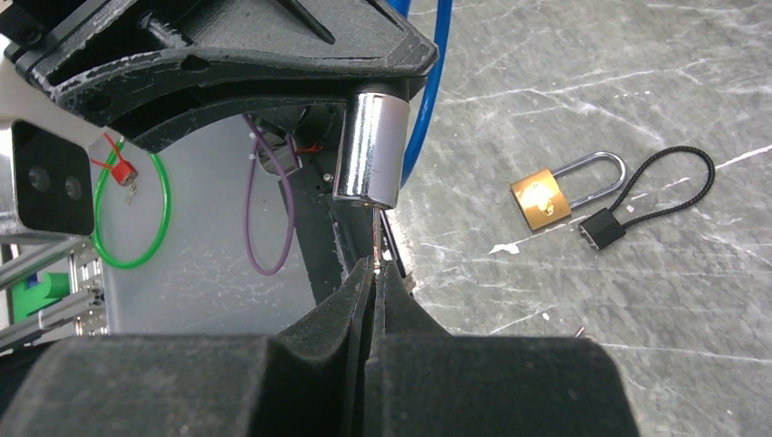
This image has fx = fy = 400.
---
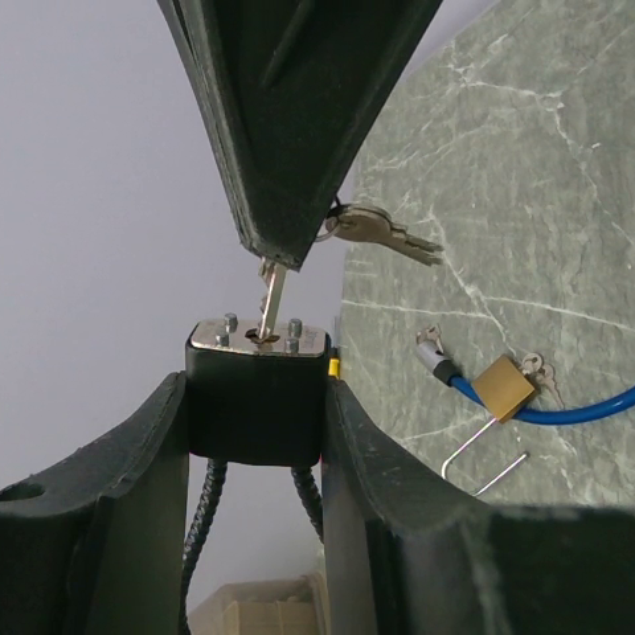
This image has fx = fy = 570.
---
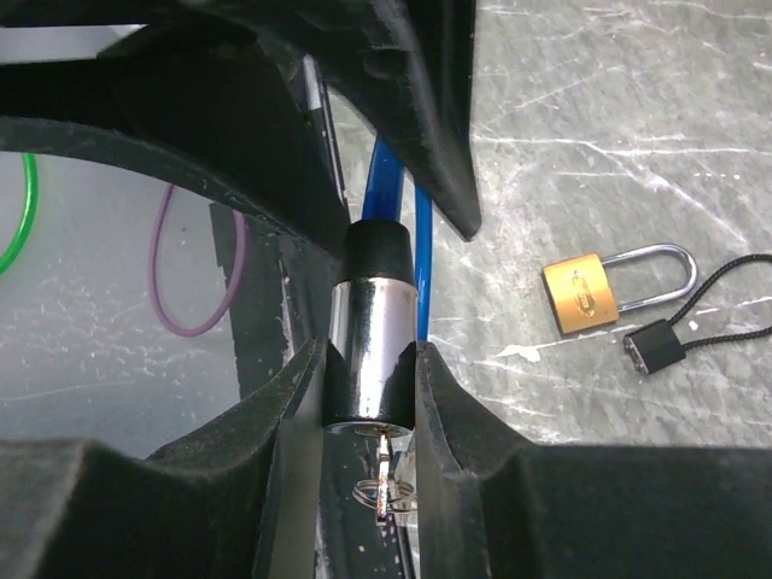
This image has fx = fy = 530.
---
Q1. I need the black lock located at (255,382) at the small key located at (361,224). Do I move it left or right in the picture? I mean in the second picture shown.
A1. right

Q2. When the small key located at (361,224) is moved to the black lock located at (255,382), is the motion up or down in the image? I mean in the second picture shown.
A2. down

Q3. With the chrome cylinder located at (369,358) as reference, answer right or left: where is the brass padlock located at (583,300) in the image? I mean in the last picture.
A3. right

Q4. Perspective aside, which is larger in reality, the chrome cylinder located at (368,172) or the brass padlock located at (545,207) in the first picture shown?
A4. brass padlock

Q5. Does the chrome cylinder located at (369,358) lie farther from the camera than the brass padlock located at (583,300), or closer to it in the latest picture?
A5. closer

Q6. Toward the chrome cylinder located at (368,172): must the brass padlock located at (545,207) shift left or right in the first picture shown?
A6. left

